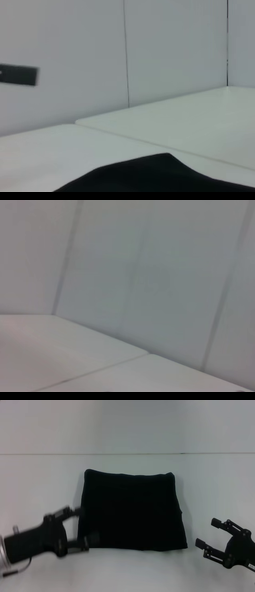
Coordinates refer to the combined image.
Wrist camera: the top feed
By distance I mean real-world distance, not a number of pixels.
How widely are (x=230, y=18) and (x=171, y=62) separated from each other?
0.26 m

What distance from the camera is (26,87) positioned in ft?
2.91

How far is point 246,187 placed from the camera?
0.48 metres

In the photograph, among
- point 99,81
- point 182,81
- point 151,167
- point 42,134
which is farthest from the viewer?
point 182,81

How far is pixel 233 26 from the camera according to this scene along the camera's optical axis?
4.105ft

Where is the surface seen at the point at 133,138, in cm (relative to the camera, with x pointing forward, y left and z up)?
(76.6, -1.2, -7.9)

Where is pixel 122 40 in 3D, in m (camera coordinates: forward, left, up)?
(1.033, 0.013, 0.138)

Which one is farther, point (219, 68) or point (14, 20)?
point (219, 68)

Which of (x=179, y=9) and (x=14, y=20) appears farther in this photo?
(x=179, y=9)

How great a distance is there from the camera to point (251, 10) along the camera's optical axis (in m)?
1.20

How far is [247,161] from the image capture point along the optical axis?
1.980 ft

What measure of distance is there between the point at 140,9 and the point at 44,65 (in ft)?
0.99

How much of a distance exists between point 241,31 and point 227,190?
83.7cm

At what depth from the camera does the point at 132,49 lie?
1.05m

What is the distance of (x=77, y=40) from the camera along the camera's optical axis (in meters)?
0.95

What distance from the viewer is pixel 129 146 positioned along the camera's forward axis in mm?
721

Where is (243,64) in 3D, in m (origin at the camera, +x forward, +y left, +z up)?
(1.250, -0.350, 0.096)

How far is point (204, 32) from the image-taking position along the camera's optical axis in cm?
121.7

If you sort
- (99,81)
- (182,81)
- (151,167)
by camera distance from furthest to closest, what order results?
(182,81) > (99,81) > (151,167)

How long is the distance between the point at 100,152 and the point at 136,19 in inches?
18.31

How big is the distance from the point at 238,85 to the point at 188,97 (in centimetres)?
21.7

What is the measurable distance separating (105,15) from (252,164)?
54.5cm
